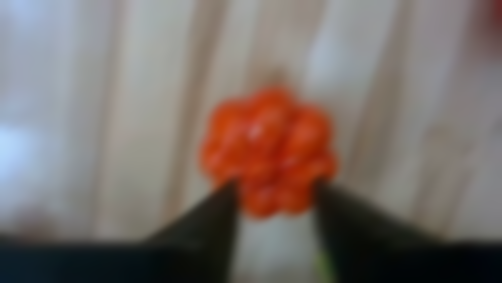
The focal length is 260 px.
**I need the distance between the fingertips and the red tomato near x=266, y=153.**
2.8 centimeters.

